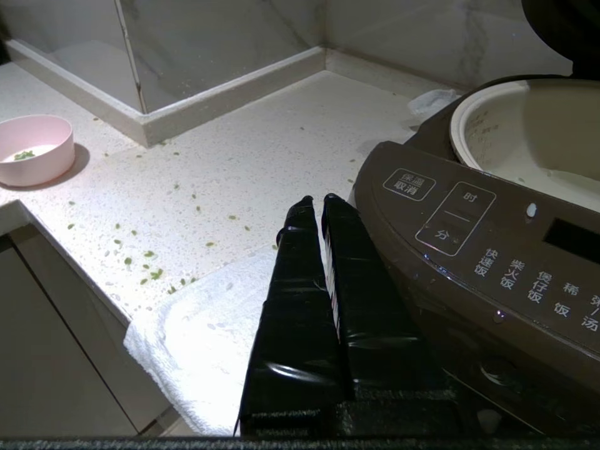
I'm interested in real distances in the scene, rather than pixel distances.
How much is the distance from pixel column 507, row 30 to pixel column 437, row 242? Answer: Approximately 55.7 centimetres.
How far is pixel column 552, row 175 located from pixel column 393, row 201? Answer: Around 29.1 centimetres.
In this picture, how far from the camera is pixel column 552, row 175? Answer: About 39.8 centimetres from the camera.
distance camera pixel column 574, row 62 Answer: Close to 36.6 centimetres.
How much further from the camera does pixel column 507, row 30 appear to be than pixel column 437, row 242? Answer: Pixel column 507, row 30 is 41.1 centimetres farther back.
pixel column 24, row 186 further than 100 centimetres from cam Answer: No
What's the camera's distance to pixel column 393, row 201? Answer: Pixel column 393, row 201 sits about 19.4 centimetres away.
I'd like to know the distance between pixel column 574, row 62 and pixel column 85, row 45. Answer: Just about 61.2 centimetres.
